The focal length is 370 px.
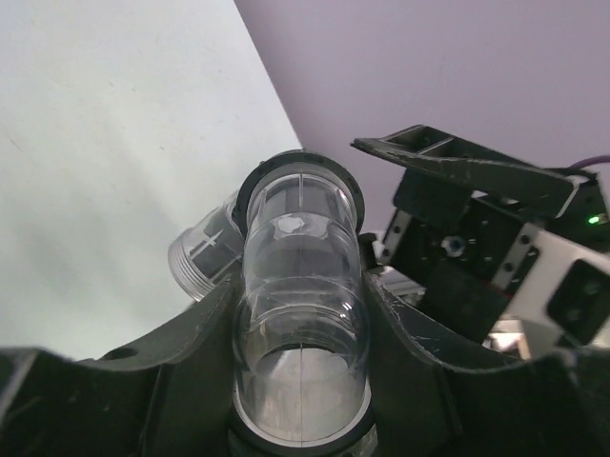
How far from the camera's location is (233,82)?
2.010 feet

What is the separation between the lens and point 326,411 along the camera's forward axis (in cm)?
11.0

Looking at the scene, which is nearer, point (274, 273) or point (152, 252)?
point (274, 273)

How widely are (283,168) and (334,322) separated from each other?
0.296 feet

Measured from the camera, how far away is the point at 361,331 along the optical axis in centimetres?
11.6

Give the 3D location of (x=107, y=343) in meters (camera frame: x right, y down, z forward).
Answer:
(-0.184, 0.102, 0.338)

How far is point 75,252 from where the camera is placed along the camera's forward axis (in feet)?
1.092

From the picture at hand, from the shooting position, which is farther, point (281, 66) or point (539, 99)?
point (281, 66)

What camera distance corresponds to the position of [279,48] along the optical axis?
2.471 feet

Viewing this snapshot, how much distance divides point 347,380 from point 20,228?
31.5 centimetres

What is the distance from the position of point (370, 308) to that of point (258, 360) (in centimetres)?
3.7

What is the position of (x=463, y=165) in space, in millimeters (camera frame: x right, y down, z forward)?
(84, -36, 201)

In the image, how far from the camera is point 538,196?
0.664 ft

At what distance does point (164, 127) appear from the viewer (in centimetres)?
46.0

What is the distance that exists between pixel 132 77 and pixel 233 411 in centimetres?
44.1

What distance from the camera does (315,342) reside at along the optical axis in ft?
0.359

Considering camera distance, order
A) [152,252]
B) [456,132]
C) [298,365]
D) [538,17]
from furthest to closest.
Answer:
[456,132] → [538,17] → [152,252] → [298,365]
